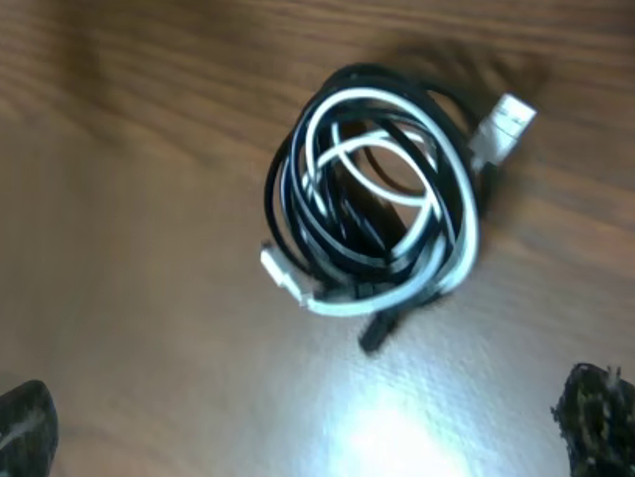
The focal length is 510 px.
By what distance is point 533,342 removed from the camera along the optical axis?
209 millimetres

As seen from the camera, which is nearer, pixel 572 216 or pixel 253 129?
pixel 572 216

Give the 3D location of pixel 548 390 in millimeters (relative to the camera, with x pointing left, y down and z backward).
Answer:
(-93, 62, -207)

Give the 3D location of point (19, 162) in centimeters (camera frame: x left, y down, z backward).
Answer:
(21.3, -5.4, -34.8)

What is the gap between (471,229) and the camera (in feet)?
0.615

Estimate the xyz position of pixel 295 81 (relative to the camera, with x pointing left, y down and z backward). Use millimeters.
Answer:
(11, -78, -251)

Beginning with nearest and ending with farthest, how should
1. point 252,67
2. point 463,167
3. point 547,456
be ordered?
point 463,167
point 547,456
point 252,67

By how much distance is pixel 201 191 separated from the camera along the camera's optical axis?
279 mm

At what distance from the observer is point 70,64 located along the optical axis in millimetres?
321

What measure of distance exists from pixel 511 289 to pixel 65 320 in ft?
0.922

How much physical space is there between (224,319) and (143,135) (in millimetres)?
120

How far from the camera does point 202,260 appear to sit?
0.921 ft

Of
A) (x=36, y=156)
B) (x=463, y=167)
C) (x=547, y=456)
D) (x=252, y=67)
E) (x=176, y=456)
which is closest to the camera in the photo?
(x=463, y=167)

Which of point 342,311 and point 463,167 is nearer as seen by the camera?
point 463,167

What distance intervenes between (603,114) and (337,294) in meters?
0.124

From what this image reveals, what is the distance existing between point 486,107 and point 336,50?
3.00 inches

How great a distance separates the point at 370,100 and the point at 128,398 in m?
0.236

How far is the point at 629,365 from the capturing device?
0.195m

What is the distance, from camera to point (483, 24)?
0.695 feet

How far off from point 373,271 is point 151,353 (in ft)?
0.526

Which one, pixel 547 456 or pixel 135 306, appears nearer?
pixel 547 456

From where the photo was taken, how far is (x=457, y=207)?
0.194 m

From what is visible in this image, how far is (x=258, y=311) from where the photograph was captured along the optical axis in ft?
0.873
